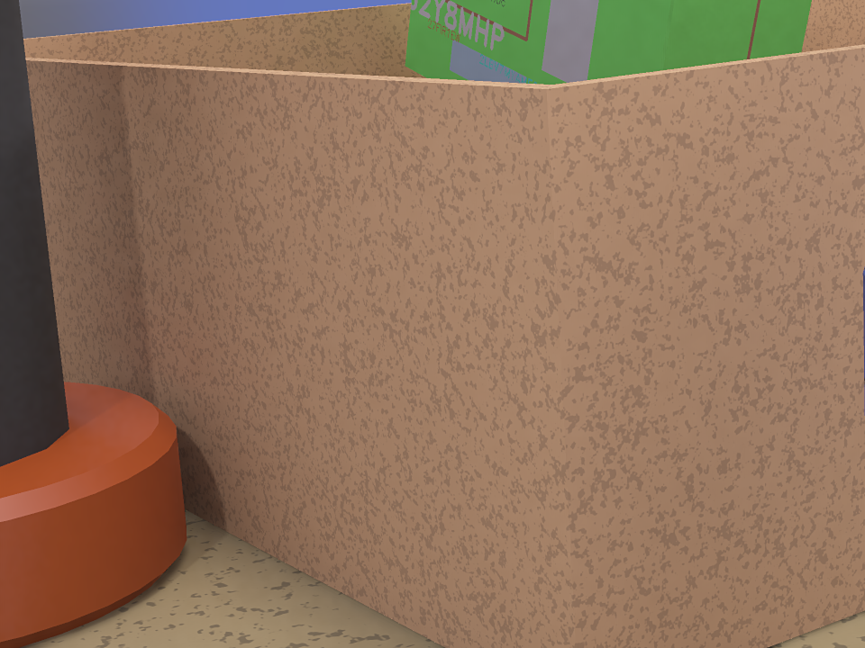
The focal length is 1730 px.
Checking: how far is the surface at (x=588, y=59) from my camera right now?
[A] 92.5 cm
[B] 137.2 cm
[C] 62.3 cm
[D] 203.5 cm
C
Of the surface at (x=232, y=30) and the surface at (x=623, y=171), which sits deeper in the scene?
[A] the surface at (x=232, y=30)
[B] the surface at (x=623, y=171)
A
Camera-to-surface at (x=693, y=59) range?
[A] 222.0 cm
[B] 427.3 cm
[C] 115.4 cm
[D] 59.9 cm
D
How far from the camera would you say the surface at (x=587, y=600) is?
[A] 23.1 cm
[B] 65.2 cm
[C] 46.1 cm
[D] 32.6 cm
D
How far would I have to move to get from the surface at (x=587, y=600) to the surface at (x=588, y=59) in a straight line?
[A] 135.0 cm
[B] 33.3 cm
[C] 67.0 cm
B
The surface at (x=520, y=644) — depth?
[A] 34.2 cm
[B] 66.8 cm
A
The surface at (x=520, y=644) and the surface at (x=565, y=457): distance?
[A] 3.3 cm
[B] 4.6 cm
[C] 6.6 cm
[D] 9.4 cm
B
